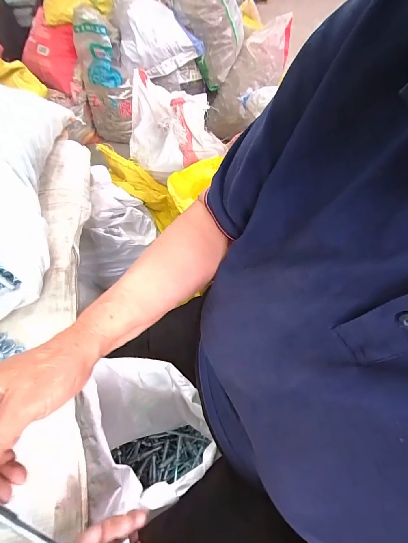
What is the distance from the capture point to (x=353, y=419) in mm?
194

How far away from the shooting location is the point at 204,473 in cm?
43.2

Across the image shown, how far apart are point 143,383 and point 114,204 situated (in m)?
0.488

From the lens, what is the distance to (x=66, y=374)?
0.234 metres

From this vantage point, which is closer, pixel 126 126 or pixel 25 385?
pixel 25 385

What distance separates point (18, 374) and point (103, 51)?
1438 millimetres

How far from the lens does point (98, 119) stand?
1.434 m

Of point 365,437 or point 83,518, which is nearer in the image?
point 365,437

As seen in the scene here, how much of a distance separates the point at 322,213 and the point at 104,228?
0.638m

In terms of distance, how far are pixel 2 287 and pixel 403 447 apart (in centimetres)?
49.6

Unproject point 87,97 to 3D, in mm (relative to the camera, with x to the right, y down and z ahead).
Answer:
(-554, -827, 1339)

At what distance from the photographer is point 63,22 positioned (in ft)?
3.890

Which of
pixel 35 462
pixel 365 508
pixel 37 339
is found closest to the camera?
pixel 365 508

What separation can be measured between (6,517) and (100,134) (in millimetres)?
1693

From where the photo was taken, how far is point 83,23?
114.4 cm

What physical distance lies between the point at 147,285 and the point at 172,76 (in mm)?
1488

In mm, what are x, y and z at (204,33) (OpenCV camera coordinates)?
(3, -1137, 1336)

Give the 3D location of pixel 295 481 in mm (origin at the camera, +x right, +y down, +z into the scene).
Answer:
(74, 170, 240)

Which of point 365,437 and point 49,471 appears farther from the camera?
point 49,471

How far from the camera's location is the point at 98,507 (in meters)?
0.408

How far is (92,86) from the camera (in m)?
1.271

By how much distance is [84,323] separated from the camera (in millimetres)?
265

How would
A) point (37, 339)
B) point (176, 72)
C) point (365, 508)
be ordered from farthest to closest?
point (176, 72) > point (37, 339) > point (365, 508)
